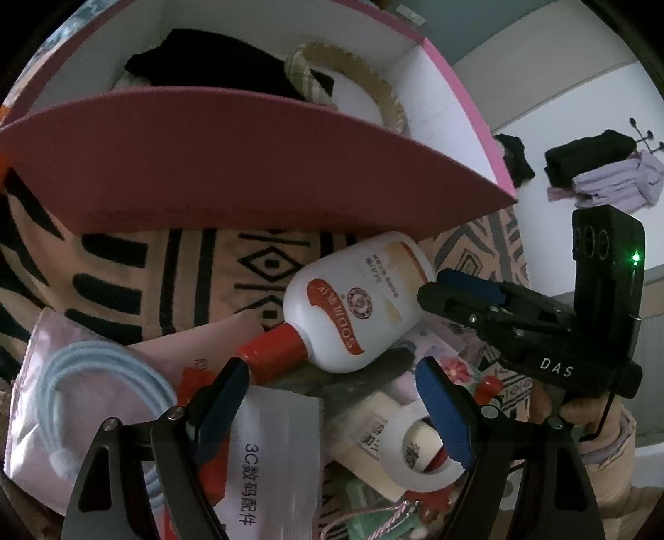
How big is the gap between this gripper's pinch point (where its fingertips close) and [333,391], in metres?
0.027

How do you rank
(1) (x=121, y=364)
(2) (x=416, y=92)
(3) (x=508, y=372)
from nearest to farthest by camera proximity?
1. (1) (x=121, y=364)
2. (2) (x=416, y=92)
3. (3) (x=508, y=372)

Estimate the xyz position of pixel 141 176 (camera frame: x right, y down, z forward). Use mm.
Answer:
(-78, -47, 73)

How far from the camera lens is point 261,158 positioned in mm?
86

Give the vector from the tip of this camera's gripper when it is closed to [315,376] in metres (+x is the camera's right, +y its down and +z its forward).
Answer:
(-0.011, 0.013, 0.011)

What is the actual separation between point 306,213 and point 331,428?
124mm

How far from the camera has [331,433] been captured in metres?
0.127

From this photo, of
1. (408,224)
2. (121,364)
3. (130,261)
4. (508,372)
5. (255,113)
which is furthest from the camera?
(508,372)

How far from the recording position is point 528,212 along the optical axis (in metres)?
1.145

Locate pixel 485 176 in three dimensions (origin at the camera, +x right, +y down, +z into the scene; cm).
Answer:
(12.0, -9.3, 16.2)

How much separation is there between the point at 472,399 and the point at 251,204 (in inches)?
5.20

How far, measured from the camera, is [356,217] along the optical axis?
0.521ft

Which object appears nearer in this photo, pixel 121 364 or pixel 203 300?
pixel 121 364

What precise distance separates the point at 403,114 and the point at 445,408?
0.279 metres

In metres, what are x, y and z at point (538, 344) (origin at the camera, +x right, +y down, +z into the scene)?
(0.102, 0.026, 0.096)

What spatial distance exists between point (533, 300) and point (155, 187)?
9.73 inches

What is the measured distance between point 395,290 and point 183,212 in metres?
0.137

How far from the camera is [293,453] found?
0.331 feet

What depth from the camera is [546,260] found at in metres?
1.073

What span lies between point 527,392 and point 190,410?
49.3 cm

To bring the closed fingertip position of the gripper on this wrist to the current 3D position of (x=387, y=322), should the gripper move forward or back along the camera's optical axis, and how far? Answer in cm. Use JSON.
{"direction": "forward", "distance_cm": 2.6}

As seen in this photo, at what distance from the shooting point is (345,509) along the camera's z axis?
142 millimetres

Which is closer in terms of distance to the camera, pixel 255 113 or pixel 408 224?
pixel 255 113

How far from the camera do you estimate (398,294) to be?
0.542ft

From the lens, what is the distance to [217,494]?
74 mm

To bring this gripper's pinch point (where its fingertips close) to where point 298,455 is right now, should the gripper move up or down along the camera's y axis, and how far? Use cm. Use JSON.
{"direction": "down", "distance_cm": 4.1}

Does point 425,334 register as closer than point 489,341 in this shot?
No
